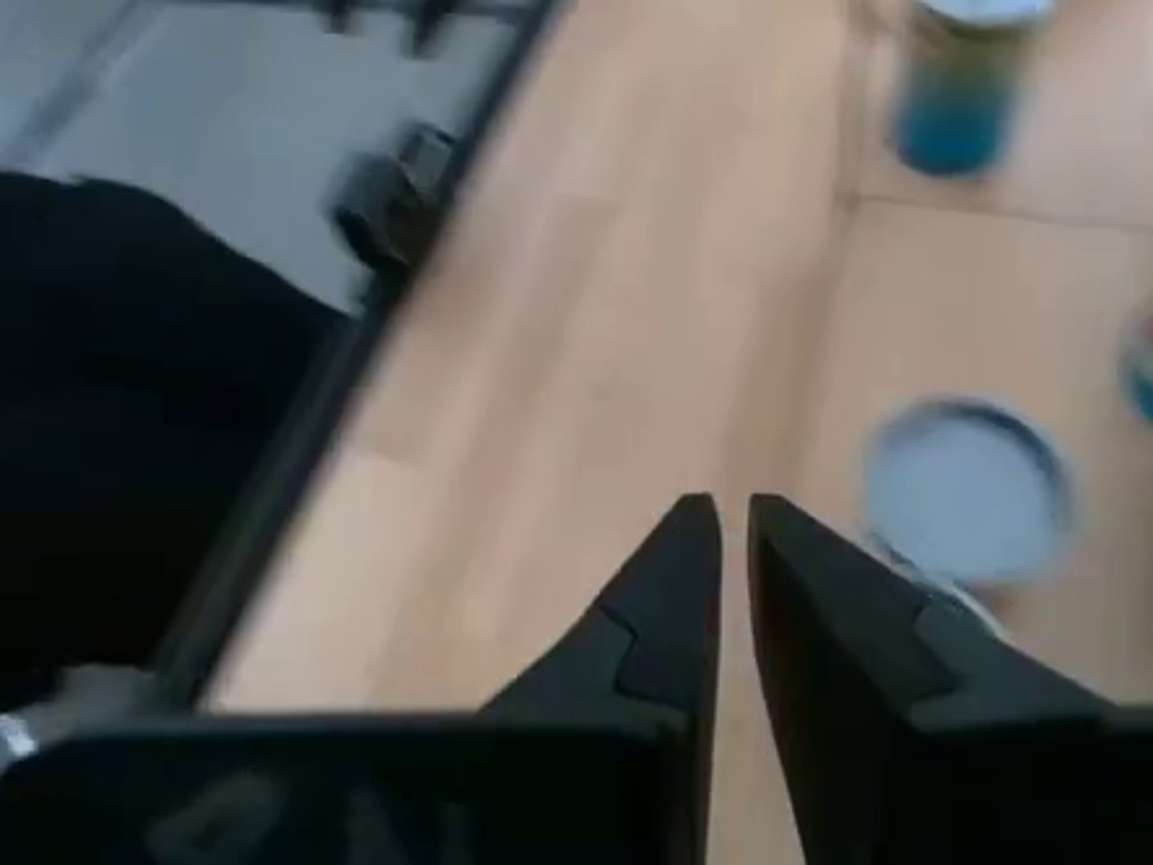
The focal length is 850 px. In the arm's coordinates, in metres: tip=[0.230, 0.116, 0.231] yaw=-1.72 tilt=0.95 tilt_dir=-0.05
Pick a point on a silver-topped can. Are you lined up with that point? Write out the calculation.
Silver-topped can: pixel (969, 492)
Spot straight below the gripper: (776, 789)
Error right in the picture ~ 0.069 m
Error up in the picture ~ 0.079 m
Picture right, in the arm's axes = (cos(yaw), sin(yaw)) = (cos(-1.72), sin(-1.72)) = (-0.149, -0.989)
Picture up, in the arm's axes = (-sin(yaw), cos(yaw)) = (0.989, -0.149)
Move = error right * picture right + error up * picture up = 0.069 * (-0.149, -0.989) + 0.079 * (0.989, -0.149) = (0.068, -0.080) m
Target = tip + move = (0.230, 0.116) + (0.068, -0.080) = (0.298, 0.036) m
Length of the move = sqrt(0.068**2 + (-0.080)**2) = 0.105 m
Lined up (within 0.02 m)? 0.105 >= 0.02, so no
